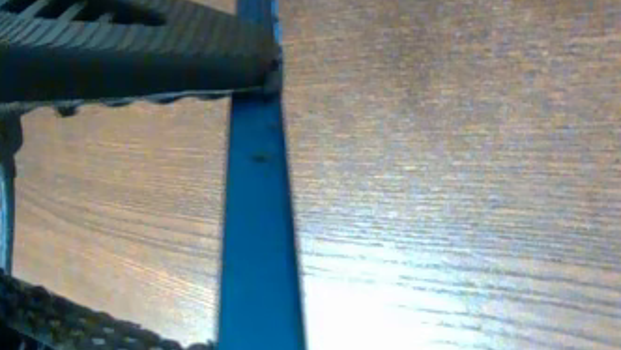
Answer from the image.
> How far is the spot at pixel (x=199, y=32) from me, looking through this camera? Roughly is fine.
Approx. 0.09 m.
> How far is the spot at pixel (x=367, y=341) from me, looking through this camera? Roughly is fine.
Approx. 0.25 m.
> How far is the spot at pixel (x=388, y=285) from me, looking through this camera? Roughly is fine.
Approx. 0.24 m.
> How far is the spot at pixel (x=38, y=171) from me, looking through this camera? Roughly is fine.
Approx. 0.44 m.
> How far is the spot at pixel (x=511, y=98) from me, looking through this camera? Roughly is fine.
Approx. 0.20 m.
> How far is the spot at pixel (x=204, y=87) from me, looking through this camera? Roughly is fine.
Approx. 0.08 m.
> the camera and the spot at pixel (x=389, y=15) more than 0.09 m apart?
Yes.
